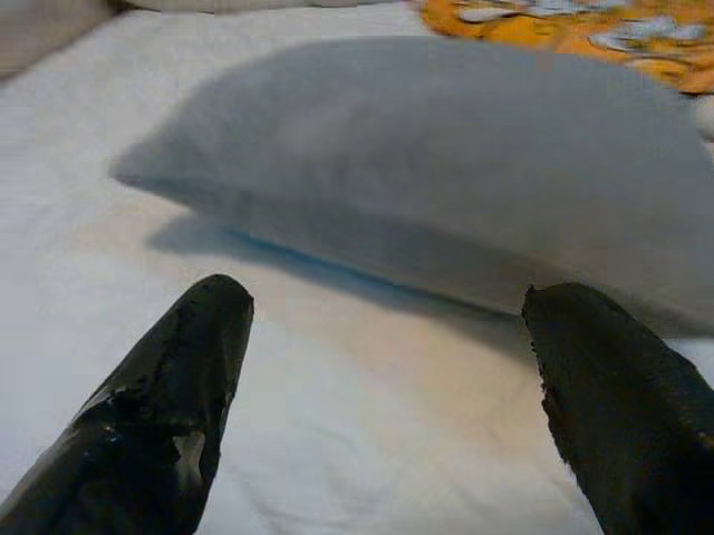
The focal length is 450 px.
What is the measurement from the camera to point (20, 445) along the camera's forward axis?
0.876 ft

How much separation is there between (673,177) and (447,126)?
4.64 inches

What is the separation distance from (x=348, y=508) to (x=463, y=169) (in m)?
0.198

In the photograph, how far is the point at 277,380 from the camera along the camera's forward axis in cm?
29.0

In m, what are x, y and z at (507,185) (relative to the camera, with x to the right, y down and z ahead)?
(0.080, -0.040, 0.236)

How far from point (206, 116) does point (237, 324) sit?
0.266 meters

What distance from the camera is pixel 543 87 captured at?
0.270m

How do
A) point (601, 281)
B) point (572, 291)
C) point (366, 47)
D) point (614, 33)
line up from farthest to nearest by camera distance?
1. point (614, 33)
2. point (366, 47)
3. point (601, 281)
4. point (572, 291)

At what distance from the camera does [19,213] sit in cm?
42.9

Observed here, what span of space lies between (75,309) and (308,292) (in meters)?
0.176

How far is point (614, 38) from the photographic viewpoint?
709mm

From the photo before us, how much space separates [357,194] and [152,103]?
501 millimetres

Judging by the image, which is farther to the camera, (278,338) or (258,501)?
(278,338)

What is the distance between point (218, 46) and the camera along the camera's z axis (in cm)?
82.8

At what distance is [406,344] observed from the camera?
1.009 ft

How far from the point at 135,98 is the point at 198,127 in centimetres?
41.8

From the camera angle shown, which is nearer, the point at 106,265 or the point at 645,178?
the point at 645,178

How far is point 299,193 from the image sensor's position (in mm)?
286

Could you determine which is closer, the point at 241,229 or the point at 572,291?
the point at 572,291

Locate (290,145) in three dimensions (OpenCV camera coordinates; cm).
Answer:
(-4.2, -7.4, 28.7)

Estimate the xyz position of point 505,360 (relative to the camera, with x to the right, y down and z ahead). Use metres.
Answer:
(0.100, 0.066, 0.298)

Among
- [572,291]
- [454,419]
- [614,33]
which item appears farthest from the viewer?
[614,33]

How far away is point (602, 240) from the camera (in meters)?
0.220
